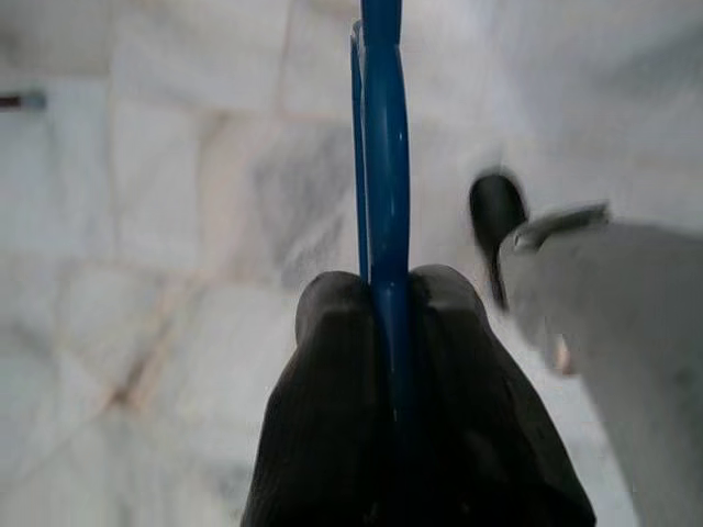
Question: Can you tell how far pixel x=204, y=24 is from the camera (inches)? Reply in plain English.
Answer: Pixel x=204, y=24 has a depth from the camera of 24.5 inches.

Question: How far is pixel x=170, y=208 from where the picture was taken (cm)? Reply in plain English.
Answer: The range from the camera to pixel x=170, y=208 is 67.9 centimetres.

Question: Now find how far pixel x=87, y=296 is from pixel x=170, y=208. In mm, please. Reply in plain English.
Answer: The actual distance between pixel x=170, y=208 and pixel x=87, y=296 is close to 240 millimetres.

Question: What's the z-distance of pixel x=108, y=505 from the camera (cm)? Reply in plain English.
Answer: Pixel x=108, y=505 sits 77.6 centimetres from the camera.

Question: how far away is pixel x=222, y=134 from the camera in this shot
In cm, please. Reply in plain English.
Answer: The camera is separated from pixel x=222, y=134 by 64.3 centimetres.

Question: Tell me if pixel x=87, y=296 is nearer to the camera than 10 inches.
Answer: No.

